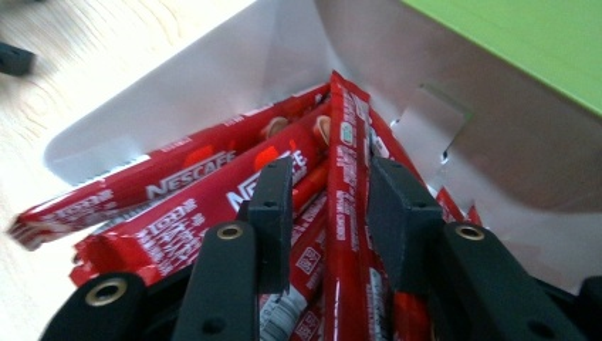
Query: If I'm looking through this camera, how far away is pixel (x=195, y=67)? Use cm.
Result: 10.6 cm
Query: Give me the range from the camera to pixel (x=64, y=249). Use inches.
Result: 7.1 in
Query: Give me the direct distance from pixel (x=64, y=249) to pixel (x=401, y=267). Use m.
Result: 0.195 m
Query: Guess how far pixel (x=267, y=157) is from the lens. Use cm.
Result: 11.4 cm
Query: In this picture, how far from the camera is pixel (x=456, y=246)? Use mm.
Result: 62 mm
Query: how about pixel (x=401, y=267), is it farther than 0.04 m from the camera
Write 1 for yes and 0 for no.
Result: 1
